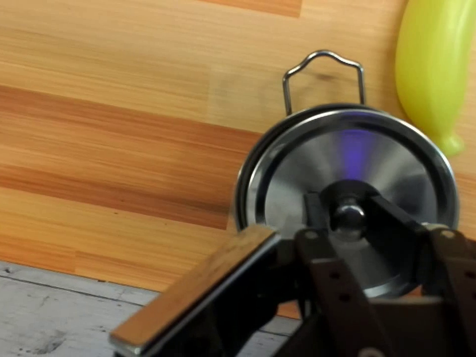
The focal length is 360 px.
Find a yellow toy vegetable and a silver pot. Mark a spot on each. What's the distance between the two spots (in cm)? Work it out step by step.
Yellow toy vegetable: pixel (440, 20), depth ~ 15.5 cm
Silver pot: pixel (340, 142), depth ~ 16.7 cm
Difference across the image ~ 6.5 cm
Depth difference = 16.7 - 15.5 = 1.2 cm
Distance = sqrt(difference across the image**2 + depth difference**2) = sqrt(6.5**2 + 1.2**2) = 6.6 cm
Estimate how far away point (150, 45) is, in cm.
19.8
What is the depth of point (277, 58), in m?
0.20
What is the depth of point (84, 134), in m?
0.21
